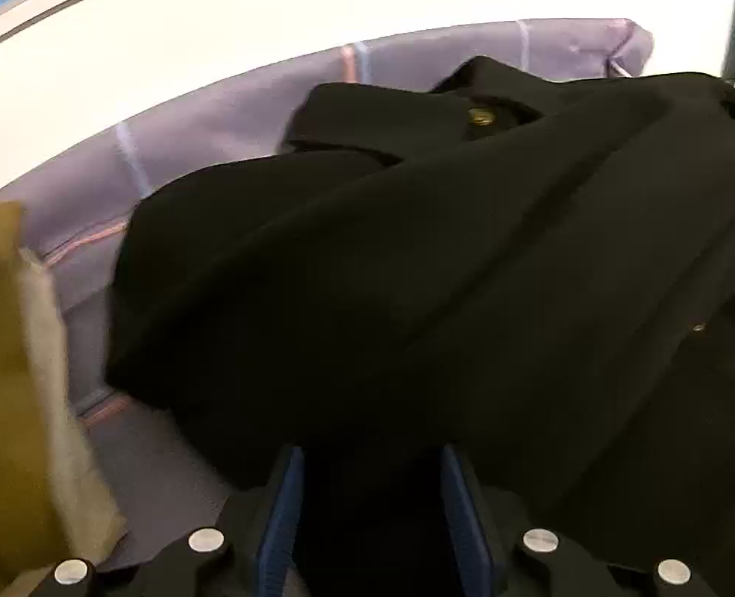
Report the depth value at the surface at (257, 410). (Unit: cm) 12.3 cm
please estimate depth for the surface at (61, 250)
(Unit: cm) 22.1 cm
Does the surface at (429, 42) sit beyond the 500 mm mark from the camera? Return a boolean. false
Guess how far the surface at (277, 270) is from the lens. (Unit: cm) 13.0 cm
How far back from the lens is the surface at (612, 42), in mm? 379 mm
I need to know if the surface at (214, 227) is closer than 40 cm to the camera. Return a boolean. true
